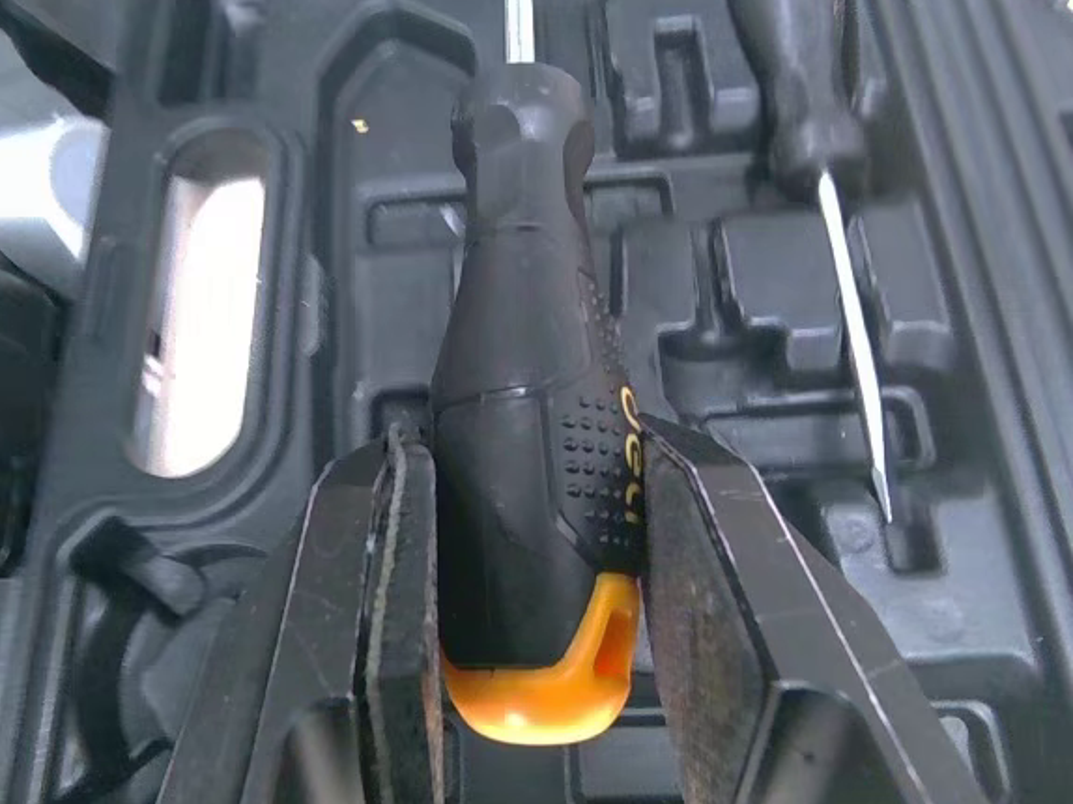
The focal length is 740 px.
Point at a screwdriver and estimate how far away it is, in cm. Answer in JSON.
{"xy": [535, 414], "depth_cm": 8.3}
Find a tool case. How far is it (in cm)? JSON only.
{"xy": [298, 53], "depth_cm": 18.1}
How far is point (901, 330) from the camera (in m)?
0.140
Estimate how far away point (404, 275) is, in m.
0.170
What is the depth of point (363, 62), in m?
0.190
